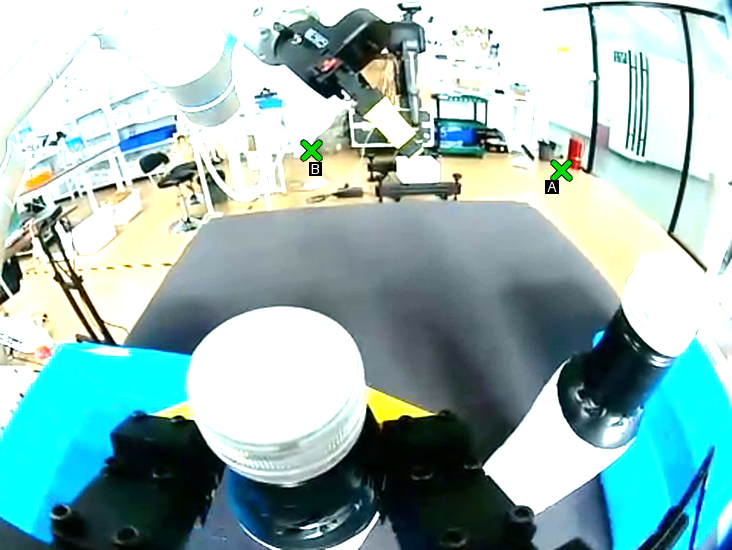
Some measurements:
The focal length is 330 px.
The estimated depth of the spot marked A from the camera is three hundred thirty centimetres.
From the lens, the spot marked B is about three hundred seventy-five centimetres away.
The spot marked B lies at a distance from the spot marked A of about three hundred twelve centimetres.
